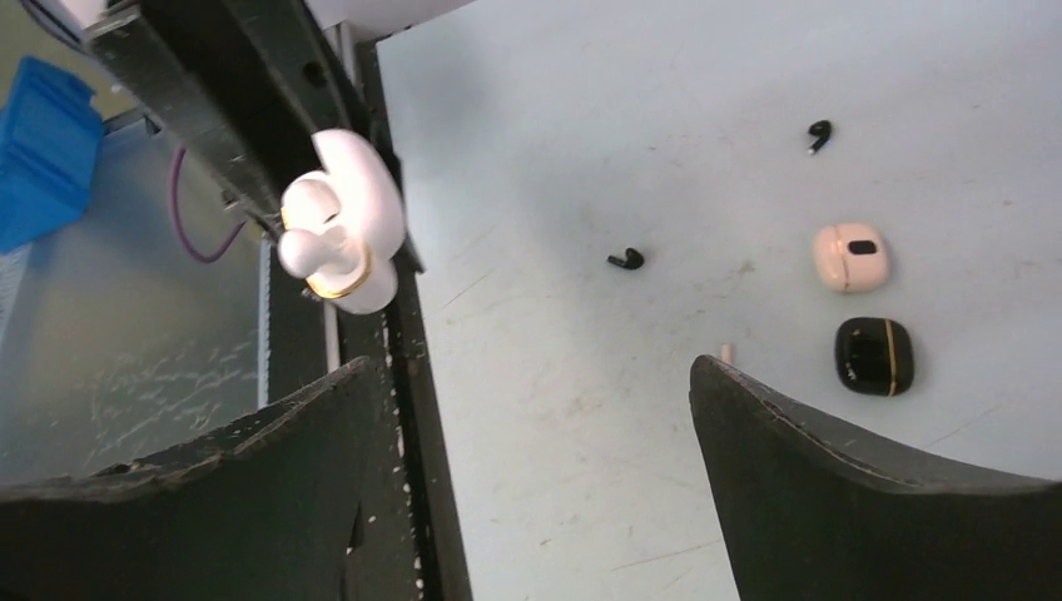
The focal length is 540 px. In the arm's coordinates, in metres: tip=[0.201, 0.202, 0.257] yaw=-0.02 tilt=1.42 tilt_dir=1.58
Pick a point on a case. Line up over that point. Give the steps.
Case: at (852, 266)
Going straight down, the gripper lands at: (627, 512)
Offset right in the picture: about 0.173 m
Offset up in the picture: about 0.149 m
Picture right, in the arm's axes = (cos(yaw), sin(yaw)) = (cos(-0.02), sin(-0.02)) = (1.000, -0.020)
Picture up, in the arm's axes = (-sin(yaw), cos(yaw)) = (0.020, 1.000)
Move = offset right * picture right + offset up * picture up = 0.173 * (1.000, -0.020) + 0.149 * (0.020, 1.000) = (0.176, 0.146) m
Target = tip + move = (0.201, 0.202) + (0.176, 0.146) = (0.377, 0.348) m
Distance to move = sqrt(0.176^2 + 0.146^2) = 0.229 m
Already lined up (within 0.02 m)? 0.229 >= 0.02, so no
